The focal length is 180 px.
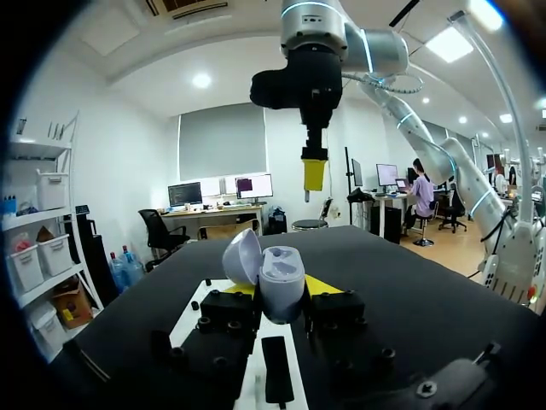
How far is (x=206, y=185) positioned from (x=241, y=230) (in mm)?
1793

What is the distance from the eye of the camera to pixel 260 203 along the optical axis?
8.581ft

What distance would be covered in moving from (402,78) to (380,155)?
1.477 m

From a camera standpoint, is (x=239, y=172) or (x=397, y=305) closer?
(x=397, y=305)

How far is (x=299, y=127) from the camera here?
110.50 inches

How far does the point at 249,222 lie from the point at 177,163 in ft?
7.172

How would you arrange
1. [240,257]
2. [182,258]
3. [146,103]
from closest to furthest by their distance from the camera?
[240,257] → [182,258] → [146,103]

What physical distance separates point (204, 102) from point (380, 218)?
325.8cm

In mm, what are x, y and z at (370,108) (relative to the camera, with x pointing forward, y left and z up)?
(2682, -1667, 1876)

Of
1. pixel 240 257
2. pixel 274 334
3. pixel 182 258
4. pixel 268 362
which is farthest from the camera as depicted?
pixel 182 258

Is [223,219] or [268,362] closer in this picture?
[268,362]

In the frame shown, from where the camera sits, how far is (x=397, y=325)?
154mm

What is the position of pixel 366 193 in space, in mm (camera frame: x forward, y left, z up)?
(2207, -1132, 200)

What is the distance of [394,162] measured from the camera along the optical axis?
2.817m

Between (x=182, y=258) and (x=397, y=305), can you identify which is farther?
(x=182, y=258)

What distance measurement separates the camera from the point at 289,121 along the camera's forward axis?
278.1cm

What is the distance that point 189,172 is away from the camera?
272.0 cm

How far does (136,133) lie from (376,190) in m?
3.878

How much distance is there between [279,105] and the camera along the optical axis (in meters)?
0.201

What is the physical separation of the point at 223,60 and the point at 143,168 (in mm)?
1887

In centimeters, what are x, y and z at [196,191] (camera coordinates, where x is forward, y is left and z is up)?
(247.4, 126.9, 25.0)

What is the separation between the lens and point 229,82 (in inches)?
78.80

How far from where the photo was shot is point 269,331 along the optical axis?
18.2 centimetres
